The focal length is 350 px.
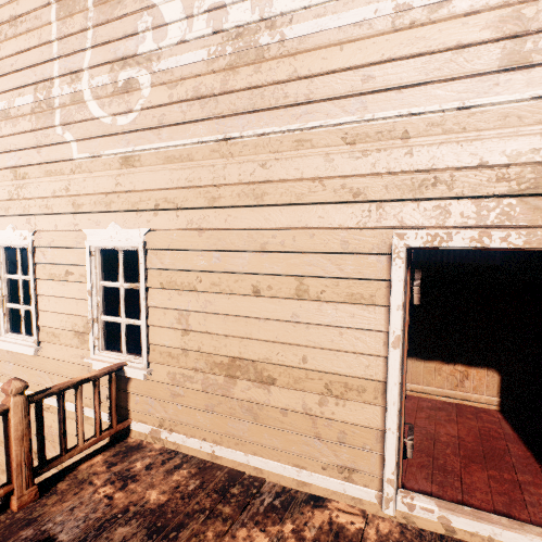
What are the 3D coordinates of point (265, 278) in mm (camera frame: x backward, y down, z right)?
(-3313, 75, -42)

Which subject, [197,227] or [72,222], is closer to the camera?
[197,227]

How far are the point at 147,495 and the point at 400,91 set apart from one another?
4.12m

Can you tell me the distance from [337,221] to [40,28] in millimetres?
4558

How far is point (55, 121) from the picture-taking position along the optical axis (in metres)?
4.50

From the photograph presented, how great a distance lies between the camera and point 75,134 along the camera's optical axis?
4355 mm

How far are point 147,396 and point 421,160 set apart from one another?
378cm

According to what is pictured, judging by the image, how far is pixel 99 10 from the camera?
4.07m

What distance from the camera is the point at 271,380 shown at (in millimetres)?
3342

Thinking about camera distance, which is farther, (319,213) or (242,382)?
(242,382)

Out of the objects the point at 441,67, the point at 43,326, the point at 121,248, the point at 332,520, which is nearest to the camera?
the point at 441,67

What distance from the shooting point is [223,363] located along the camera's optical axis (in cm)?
360

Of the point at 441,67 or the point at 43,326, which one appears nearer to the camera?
the point at 441,67

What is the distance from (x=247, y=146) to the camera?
332 cm

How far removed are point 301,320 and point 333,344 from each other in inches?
14.3

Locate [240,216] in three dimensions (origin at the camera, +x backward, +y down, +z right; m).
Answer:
(-3.39, -0.52, -0.28)

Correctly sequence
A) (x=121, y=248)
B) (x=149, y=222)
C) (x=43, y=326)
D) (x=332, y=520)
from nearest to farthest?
(x=332, y=520) → (x=149, y=222) → (x=121, y=248) → (x=43, y=326)

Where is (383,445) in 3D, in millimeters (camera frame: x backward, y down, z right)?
(-2883, 1493, 969)

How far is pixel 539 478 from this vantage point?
124 inches

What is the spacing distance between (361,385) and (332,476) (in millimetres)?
931

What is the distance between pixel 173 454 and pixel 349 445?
2.02m

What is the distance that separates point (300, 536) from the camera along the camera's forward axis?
2740 mm

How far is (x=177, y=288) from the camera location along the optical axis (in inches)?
149
